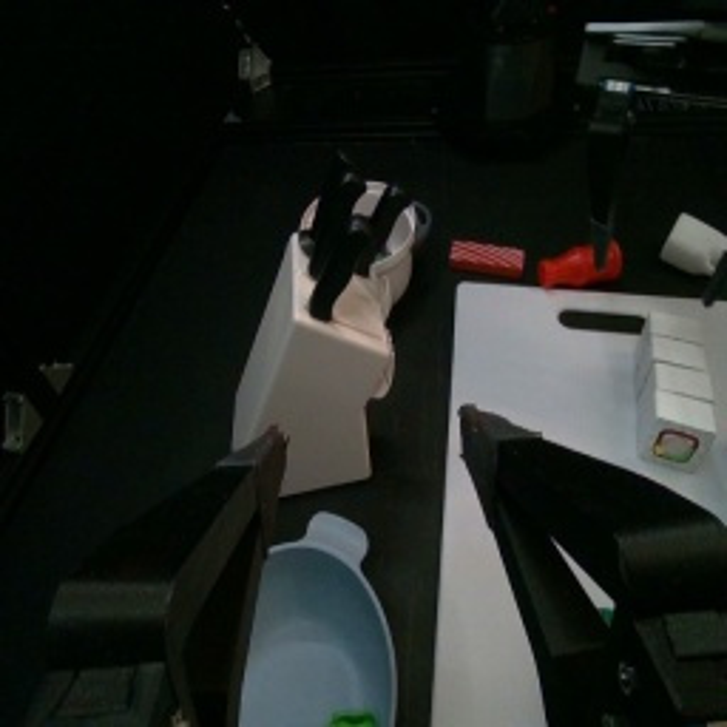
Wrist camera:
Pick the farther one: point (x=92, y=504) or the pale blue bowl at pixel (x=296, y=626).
Point (x=92, y=504).
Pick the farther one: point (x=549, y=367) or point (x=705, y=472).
Point (x=549, y=367).
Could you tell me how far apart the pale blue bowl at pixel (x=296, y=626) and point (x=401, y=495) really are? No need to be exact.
About 103 mm.
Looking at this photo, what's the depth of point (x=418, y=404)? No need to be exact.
About 379 mm.
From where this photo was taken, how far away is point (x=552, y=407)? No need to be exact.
About 361 mm.
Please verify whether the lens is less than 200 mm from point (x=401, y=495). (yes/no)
No.
